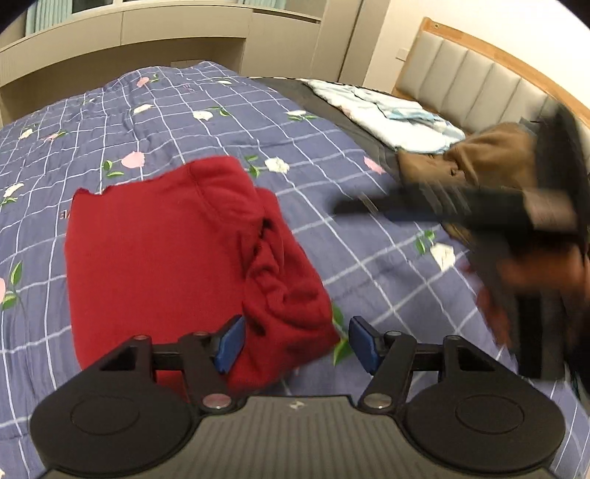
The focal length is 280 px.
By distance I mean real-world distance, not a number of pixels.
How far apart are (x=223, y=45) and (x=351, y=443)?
1.89m

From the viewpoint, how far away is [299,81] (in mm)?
982

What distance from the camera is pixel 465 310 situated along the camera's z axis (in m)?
0.28

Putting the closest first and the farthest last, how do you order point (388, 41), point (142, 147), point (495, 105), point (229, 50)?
point (142, 147) → point (495, 105) → point (229, 50) → point (388, 41)

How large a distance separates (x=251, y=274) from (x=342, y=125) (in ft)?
2.07

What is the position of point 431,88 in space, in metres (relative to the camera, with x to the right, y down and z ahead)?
(0.714, -0.905, 1.146)

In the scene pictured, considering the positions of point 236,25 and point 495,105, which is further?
point 236,25

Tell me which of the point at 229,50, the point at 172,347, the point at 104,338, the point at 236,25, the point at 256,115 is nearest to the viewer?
the point at 172,347

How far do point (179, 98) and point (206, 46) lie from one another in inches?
52.23

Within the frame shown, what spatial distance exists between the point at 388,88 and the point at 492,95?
2.995ft

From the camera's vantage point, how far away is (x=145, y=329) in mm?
175

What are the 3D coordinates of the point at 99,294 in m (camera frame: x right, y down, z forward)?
(-0.163, 0.031, 0.180)

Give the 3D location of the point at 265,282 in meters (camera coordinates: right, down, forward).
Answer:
(-0.025, 0.019, 0.202)

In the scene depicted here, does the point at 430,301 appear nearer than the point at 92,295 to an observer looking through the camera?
No

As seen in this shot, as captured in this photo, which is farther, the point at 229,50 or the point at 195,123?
the point at 229,50

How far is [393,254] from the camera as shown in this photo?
1.045ft

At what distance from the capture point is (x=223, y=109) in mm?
517

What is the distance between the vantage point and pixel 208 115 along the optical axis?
19.32 inches

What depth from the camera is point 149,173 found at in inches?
13.56

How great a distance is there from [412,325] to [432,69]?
1481 mm

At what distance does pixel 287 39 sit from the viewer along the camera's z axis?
122.7 cm

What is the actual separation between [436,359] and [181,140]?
0.46m

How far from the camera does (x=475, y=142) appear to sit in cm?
58.4
